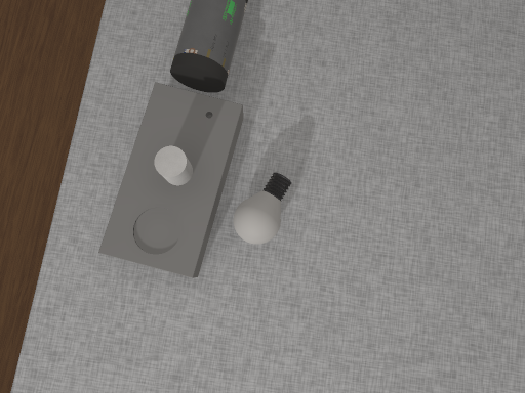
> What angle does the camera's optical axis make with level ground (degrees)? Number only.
80
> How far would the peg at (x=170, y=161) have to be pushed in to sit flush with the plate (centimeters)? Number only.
4.4
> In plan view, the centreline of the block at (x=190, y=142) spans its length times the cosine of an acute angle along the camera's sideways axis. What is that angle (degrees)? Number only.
75
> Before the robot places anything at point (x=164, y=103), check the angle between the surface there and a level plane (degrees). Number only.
0
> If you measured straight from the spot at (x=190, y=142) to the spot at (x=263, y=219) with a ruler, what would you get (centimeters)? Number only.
12.1
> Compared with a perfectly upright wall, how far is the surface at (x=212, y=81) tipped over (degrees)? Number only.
0
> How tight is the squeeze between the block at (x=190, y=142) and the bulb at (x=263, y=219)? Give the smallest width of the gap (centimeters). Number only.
2.3
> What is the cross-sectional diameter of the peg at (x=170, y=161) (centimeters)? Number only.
3.3
